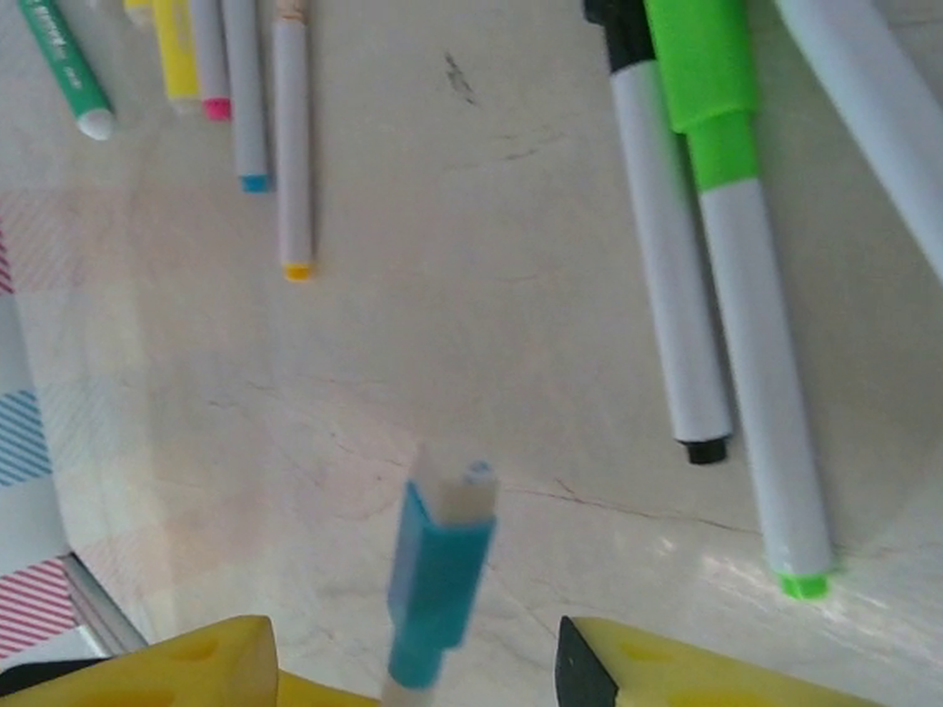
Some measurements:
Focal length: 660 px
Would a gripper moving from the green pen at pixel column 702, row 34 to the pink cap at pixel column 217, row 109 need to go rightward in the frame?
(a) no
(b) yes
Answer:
(a) no
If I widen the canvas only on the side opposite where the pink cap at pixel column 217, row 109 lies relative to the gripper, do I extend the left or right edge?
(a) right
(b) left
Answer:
(a) right
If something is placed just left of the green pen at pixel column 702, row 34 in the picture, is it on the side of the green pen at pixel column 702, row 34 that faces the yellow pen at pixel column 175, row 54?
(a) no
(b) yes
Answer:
(b) yes
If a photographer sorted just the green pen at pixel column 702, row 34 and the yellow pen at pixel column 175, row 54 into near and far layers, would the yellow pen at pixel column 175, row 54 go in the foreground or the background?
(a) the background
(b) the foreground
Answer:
(a) the background
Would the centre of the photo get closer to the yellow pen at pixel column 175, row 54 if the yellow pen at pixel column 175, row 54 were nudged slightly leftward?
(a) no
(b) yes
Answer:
(a) no
